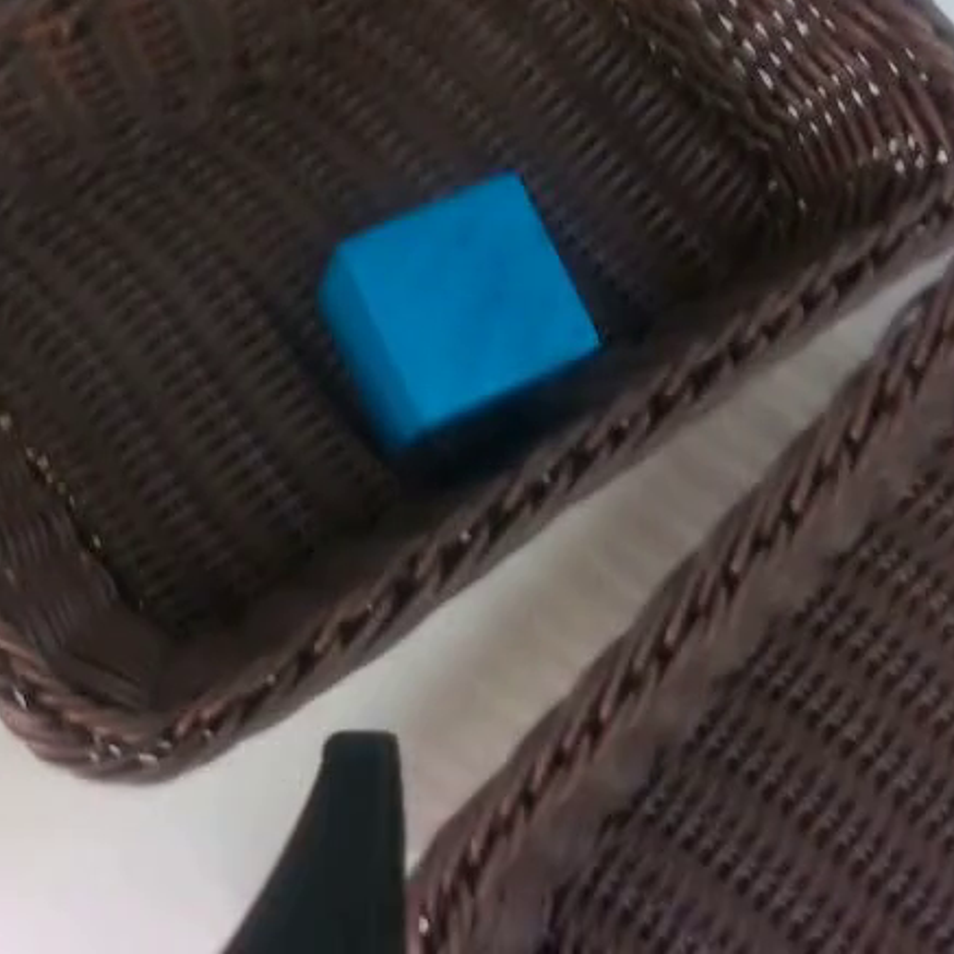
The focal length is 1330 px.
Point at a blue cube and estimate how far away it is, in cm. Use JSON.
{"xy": [452, 308], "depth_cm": 31.9}
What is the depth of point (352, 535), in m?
0.352
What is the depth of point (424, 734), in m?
0.360
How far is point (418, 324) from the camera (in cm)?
31.7
